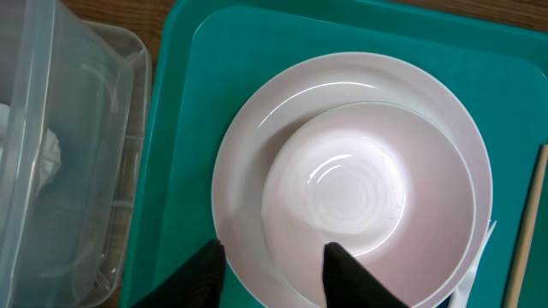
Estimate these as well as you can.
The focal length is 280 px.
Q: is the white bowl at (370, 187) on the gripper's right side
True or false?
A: true
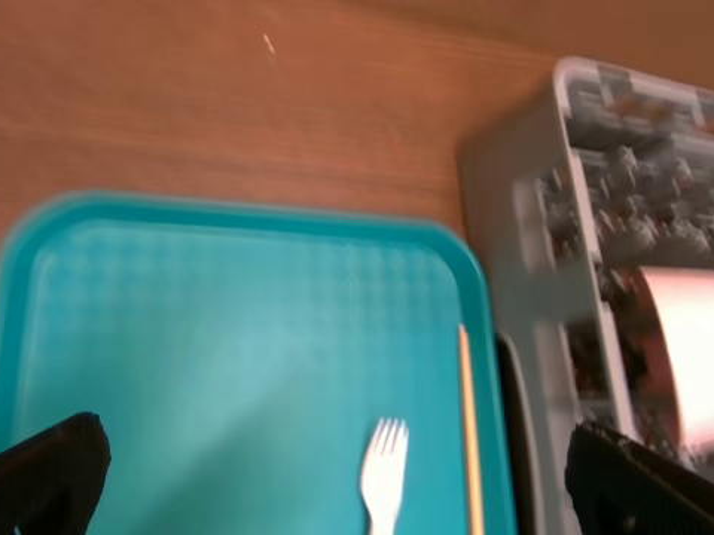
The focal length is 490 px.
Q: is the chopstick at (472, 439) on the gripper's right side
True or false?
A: true
